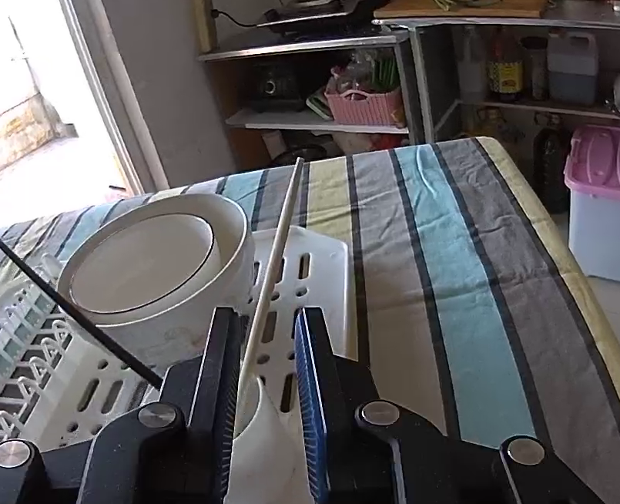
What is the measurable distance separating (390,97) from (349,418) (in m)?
1.250

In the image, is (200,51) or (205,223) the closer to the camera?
(205,223)

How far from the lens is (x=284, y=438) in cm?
23.7

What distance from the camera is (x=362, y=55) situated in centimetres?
126.7

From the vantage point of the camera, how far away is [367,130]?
1.336 m

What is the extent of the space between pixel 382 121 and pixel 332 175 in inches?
32.40

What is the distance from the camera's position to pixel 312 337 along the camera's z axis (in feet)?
0.361

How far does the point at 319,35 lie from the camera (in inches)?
48.26

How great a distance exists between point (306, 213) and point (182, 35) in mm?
1186

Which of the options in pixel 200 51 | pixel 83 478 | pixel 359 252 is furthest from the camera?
pixel 200 51

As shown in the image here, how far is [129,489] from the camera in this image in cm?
6.0

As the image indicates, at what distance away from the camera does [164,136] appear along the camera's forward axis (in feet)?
4.750

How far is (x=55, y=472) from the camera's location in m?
0.067

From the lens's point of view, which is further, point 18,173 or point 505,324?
point 18,173

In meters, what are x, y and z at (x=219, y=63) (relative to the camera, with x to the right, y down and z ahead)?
(-0.308, -0.648, 1.528)

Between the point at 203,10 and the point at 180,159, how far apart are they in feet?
1.660

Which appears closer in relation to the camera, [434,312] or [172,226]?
[434,312]

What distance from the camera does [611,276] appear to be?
1141 millimetres

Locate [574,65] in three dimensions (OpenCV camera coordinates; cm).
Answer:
(78.4, -51.1, 114.9)

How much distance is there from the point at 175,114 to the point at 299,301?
1.265 metres

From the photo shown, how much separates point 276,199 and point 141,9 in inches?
43.28

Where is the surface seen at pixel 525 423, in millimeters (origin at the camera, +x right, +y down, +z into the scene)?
(128, 103, 248)

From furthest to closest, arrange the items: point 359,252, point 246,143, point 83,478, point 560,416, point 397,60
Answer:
point 246,143 → point 397,60 → point 359,252 → point 560,416 → point 83,478
